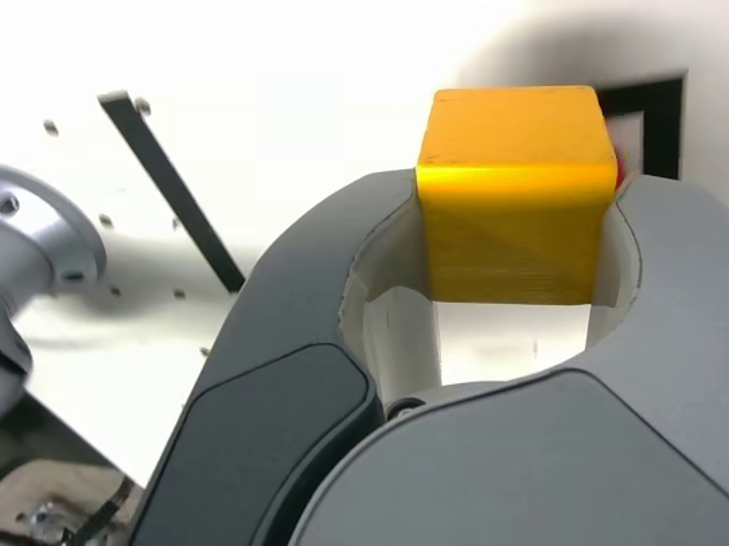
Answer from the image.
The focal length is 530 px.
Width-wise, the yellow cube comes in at 38 millimeters.
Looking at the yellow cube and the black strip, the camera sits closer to the yellow cube.
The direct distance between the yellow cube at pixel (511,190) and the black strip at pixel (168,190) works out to 269 millimeters.
